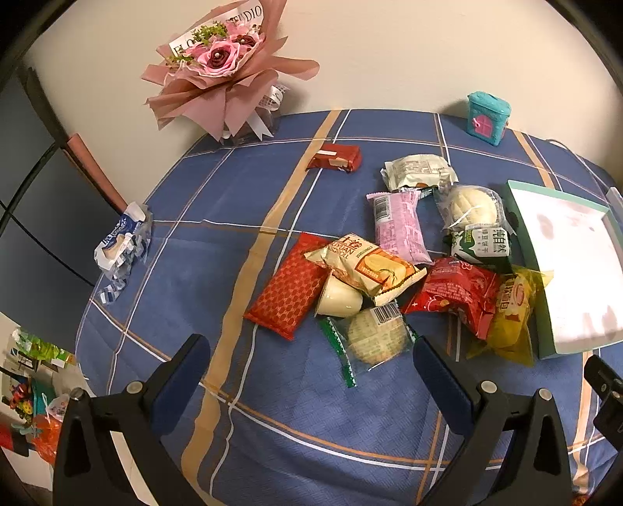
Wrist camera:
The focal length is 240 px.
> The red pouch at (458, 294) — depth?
6.4 inches
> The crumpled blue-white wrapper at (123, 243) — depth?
13.0 inches
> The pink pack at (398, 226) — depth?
8.8 inches
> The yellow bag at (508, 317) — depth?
5.6 inches
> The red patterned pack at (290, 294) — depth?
9.5 inches
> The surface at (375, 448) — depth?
6.0 inches
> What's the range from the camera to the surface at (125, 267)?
13.0 inches
